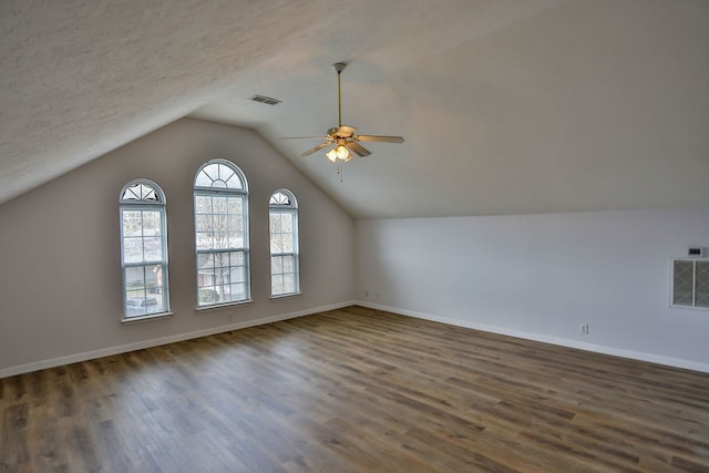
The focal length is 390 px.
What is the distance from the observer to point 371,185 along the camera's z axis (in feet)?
21.7

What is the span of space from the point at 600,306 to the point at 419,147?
313 cm

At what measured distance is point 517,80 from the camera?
368 cm

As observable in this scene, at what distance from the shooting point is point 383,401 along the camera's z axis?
3.71 m

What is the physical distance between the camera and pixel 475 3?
9.43ft

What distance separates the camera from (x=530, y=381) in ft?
13.5

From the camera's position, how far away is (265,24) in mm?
1955

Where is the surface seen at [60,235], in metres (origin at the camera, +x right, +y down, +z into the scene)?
(-3.64, -0.01, 4.77)

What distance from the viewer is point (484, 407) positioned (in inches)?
140

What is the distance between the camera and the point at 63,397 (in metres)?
3.88

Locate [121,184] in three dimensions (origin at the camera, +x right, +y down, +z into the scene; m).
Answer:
(-3.16, -0.71, 5.22)

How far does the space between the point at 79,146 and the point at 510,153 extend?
436 cm

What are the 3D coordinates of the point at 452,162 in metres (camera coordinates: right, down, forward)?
(1.31, -0.99, 5.14)

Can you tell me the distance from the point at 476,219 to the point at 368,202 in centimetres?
203

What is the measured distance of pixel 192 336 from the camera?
5871 mm

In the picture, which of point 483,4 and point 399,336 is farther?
point 399,336

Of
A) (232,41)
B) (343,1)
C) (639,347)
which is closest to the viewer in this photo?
(232,41)

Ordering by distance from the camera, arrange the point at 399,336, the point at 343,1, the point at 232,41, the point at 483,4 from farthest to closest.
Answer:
1. the point at 399,336
2. the point at 483,4
3. the point at 343,1
4. the point at 232,41

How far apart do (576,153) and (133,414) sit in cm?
512

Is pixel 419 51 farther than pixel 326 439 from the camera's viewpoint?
Yes

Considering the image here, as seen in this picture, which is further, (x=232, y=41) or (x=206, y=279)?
(x=206, y=279)

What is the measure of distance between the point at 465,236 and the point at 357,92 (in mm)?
3036

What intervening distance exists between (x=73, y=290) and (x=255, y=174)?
3084 millimetres
